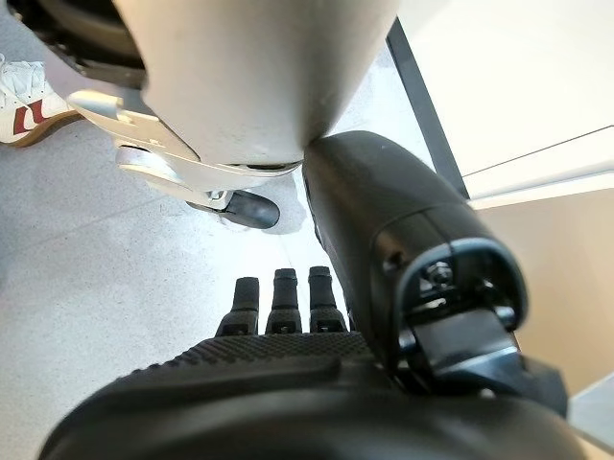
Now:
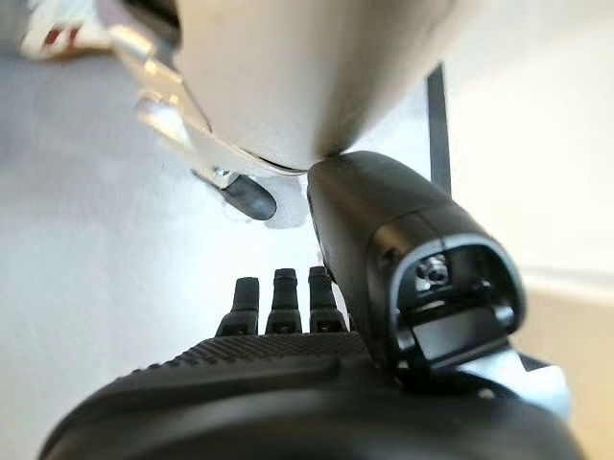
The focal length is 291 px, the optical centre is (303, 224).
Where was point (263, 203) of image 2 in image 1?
[265, 211]
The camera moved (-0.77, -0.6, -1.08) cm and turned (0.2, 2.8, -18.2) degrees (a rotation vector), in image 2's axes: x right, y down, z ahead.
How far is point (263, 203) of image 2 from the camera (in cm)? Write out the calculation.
In image 1: (265, 211)
Lens distortion: small
Without the rotation = (265, 211) rotated by (-0.2, -2.8, 18.2) degrees = (257, 198)
Disparity in x = 257 - 263 = -6 px, too small to triangulate
Depth: about 57.5 cm
